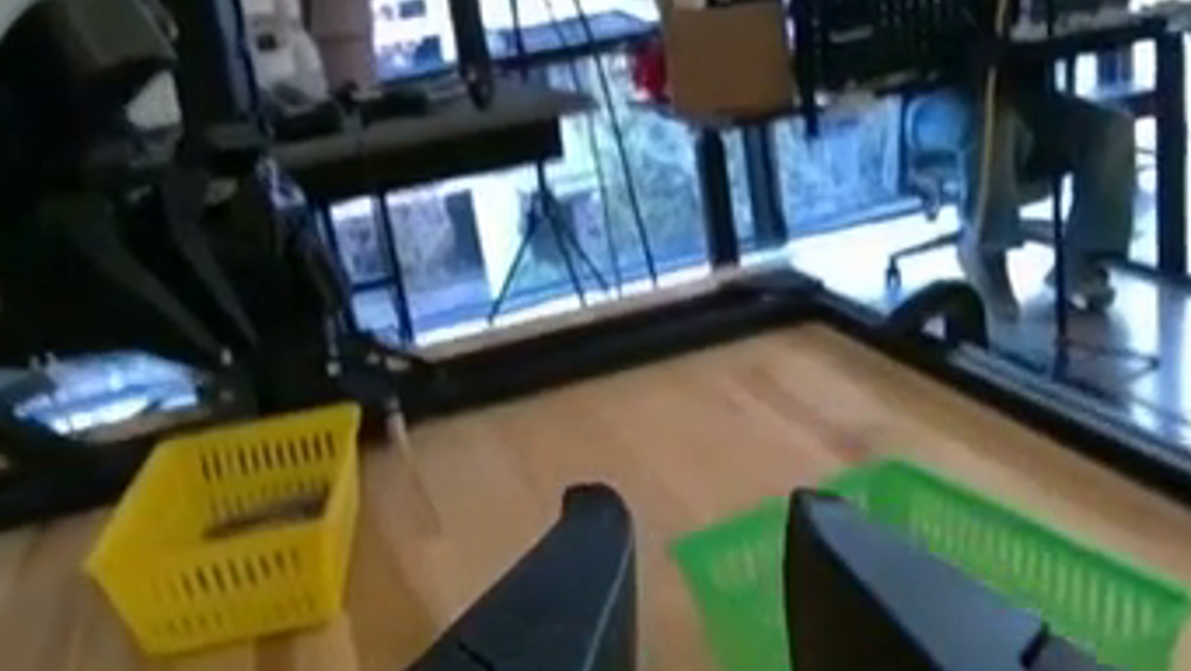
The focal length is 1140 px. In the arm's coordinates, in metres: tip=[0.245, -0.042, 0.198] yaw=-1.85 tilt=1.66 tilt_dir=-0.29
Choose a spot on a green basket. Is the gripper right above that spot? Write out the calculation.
Green basket: pixel (1119, 609)
Going straight down, the gripper lands: below the picture
Gap right in the picture: about 0.135 m
Gap up in the picture: about 0.245 m
Picture right, in the arm's axes = (cos(yaw), sin(yaw)) = (cos(-1.85), sin(-1.85)) = (-0.276, -0.961)
Picture up, in the arm's axes = (-sin(yaw), cos(yaw)) = (0.961, -0.276)
Move = gap right * picture right + gap up * picture up = 0.135 * (-0.276, -0.961) + 0.245 * (0.961, -0.276) = (0.198, -0.197) m
Target = tip + move = (0.245, -0.042) + (0.198, -0.197) = (0.443, -0.239) m
Distance to move = sqrt(0.198^2 + (-0.197)^2) = 0.279 m
Lined up (within 0.02 m)? 0.279 >= 0.02, so no
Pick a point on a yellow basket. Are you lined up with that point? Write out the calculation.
Yellow basket: pixel (211, 588)
Going straight down, the gripper lands: below the picture
Gap right in the picture: about -0.220 m
Gap up in the picture: about 0.357 m
Picture right, in the arm's axes = (cos(yaw), sin(yaw)) = (cos(-1.85), sin(-1.85)) = (-0.276, -0.961)
Picture up, in the arm's axes = (-sin(yaw), cos(yaw)) = (0.961, -0.276)
Move = gap right * picture right + gap up * picture up = -0.220 * (-0.276, -0.961) + 0.357 * (0.961, -0.276) = (0.404, 0.113) m
Target = tip + move = (0.245, -0.042) + (0.404, 0.113) = (0.649, 0.071) m
Distance to move = sqrt(0.404^2 + 0.113^2) = 0.420 m
Lined up (within 0.02 m)? 0.420 >= 0.02, so no
